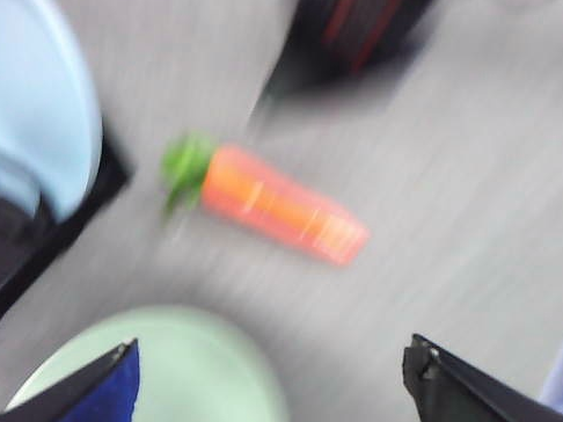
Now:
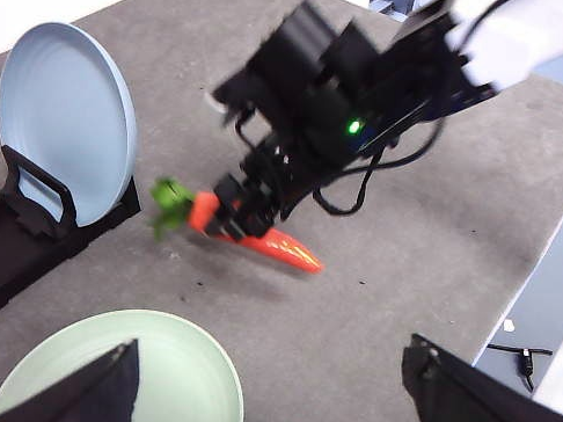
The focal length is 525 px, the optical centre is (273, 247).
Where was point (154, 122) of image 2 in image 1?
[137, 62]
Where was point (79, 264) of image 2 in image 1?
[71, 263]
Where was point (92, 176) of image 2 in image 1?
[57, 152]
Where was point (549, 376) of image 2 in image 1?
out of view
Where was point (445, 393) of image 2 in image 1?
on the gripper
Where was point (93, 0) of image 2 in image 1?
out of view
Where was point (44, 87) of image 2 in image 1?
out of view
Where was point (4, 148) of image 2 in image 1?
out of view
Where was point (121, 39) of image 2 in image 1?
out of view
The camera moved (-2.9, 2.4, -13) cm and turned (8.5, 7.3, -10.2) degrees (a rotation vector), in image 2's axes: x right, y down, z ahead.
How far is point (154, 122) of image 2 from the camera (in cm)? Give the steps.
Match in image 1: (137, 62)
Lens distortion: small
Without the rotation = (137, 62) rotated by (-8.5, -7.3, 10.2) degrees = (99, 114)
Parallax in x = 99 − 154 = -55 px
Pixels from centre = 99 − 273 = -174 px
Depth = (focal length × move right − pixels from centre × move ahead) / parallax = (525 × (-2.9) − (-174) × (-13)) / (-55) = (-1522.5 − 2262) / (-55) = -3784.5 / (-55) = 68.8 cm
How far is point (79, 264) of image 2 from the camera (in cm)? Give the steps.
Match in image 1: (71, 263)
Lens distortion: small
Without the rotation = (71, 263) rotated by (-8.5, -7.3, 10.2) degrees = (-20, 300)
Parallax in x = -20 − 79 = -99 px
Pixels from centre = -20 − 273 = -293 px
Depth = (focal length × move right − pixels from centre × move ahead) / parallax = (525 × (-2.9) − (-293) × (-13)) / (-99) = (-1522.5 − 3809) / (-99) = -5331.5 / (-99) = 53.9 cm
